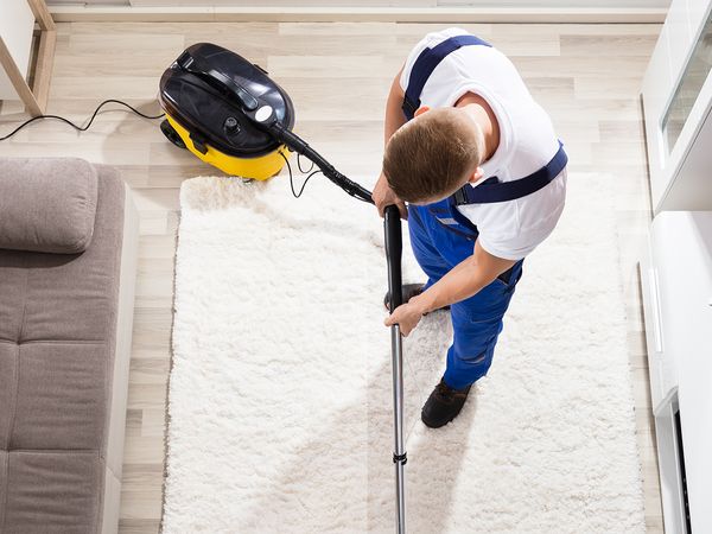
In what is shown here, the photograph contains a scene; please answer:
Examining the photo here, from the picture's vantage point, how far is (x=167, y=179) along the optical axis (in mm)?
2846

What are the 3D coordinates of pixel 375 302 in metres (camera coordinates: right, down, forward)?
(0.07, 0.12, 2.67)

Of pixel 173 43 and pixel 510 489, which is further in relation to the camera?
pixel 173 43

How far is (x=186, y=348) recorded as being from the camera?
2.64 meters

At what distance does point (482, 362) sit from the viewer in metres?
2.29

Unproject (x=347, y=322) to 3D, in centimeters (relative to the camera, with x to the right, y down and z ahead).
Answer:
(-3, 19, 266)

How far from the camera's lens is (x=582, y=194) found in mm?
2789

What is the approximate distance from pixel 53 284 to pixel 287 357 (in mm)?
771

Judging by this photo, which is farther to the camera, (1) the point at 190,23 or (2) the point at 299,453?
(1) the point at 190,23

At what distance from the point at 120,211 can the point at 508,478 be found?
1.48 meters

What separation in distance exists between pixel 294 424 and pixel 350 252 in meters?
0.62

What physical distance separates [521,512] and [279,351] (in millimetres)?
930

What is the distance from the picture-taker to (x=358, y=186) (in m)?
2.58

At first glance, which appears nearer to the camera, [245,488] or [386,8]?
[245,488]

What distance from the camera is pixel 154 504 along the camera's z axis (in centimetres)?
252

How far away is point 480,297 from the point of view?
1.92m

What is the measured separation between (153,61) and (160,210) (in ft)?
1.98

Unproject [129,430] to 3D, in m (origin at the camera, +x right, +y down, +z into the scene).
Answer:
(-0.74, 0.54, 2.59)

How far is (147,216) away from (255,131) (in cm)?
55

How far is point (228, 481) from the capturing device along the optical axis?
8.22 feet

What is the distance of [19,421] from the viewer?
2.19 m
